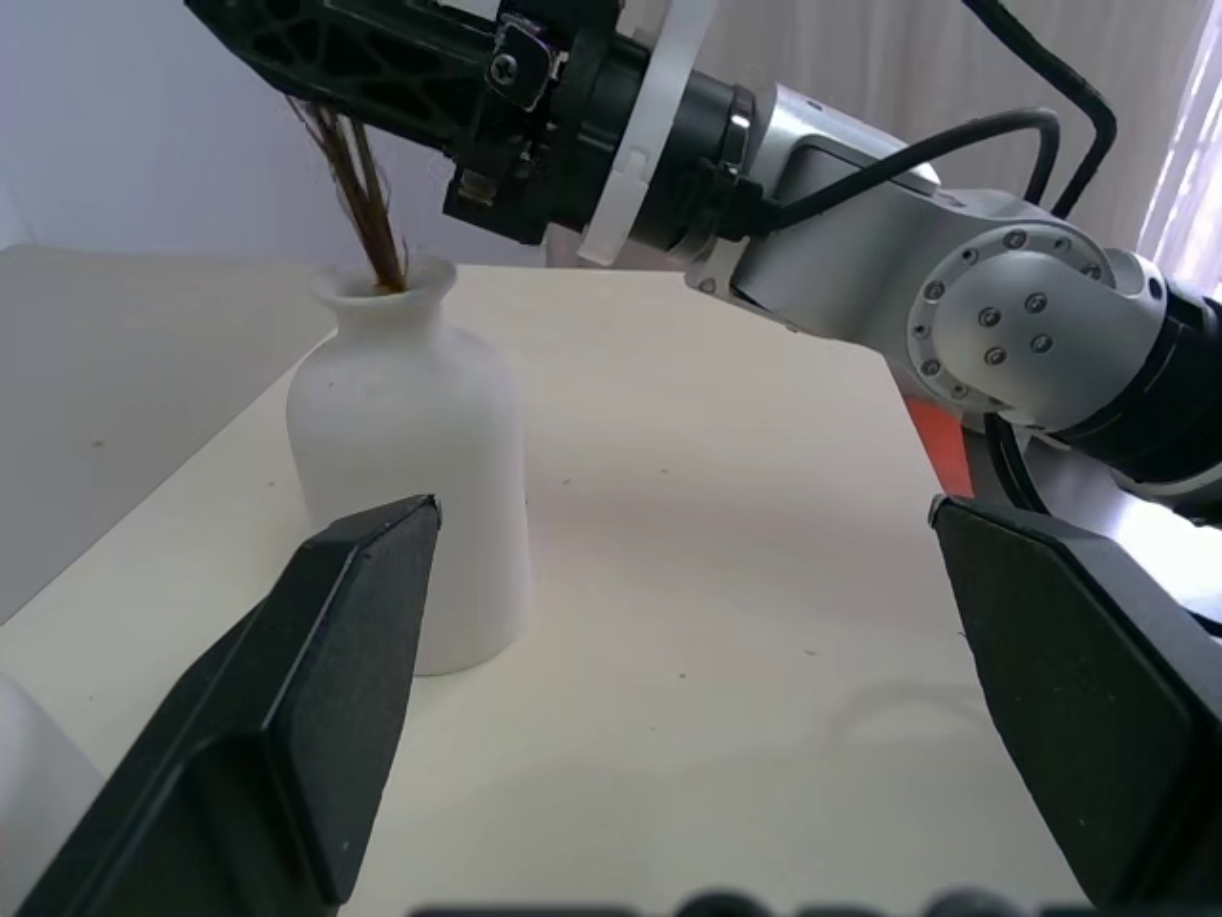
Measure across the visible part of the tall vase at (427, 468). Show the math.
Actual size ≈ 7.0 cm
Edge pixels: (303, 484), (523, 456)
Size in the image = √((523 - 303)² + (484 - 456)²) = 222 px
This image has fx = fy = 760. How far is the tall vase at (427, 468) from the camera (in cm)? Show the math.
Depth = focal length × actual size / size in the image = 760 × 7.0 / 222 = 24.0 cm
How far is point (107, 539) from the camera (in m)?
0.35
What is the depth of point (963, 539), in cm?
9.7
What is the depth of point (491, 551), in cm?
26.2
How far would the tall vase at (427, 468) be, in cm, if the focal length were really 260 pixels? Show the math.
Depth = focal length × actual size / size in the image = 260 × 7.0 / 222 = 8.2 cm
